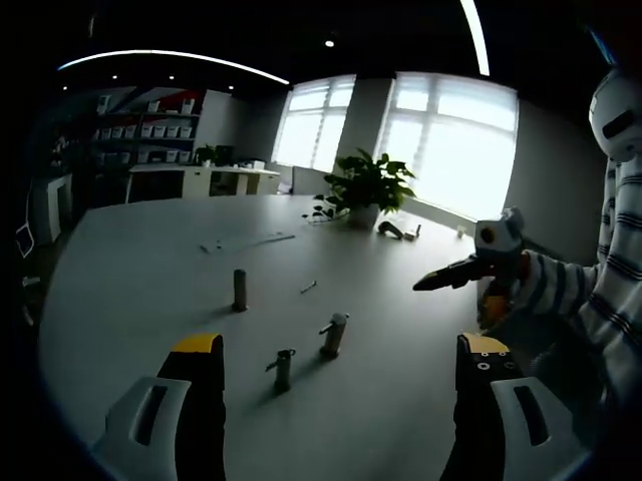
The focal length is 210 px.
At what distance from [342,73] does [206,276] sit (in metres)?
3.743

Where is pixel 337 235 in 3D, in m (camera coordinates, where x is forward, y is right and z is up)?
(0.769, 0.001, 0.034)

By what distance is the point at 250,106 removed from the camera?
13.994 feet

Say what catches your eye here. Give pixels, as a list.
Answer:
- striped sleeve [561, 285]

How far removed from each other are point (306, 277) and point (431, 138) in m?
2.549

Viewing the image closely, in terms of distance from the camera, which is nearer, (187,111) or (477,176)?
(477,176)

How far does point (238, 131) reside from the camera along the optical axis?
4353 mm

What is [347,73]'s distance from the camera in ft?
8.656

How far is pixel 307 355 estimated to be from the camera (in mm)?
255

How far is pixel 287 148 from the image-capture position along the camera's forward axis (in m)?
3.730

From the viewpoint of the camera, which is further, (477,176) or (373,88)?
(373,88)

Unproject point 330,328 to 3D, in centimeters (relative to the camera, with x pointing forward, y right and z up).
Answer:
(23.9, -0.8, -9.8)

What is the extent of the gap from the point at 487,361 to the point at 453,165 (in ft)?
8.597

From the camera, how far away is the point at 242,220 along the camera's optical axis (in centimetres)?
68.7

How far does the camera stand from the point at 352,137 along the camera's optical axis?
108.91 inches

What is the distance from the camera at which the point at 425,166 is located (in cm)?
232.0

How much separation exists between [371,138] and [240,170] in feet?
6.330
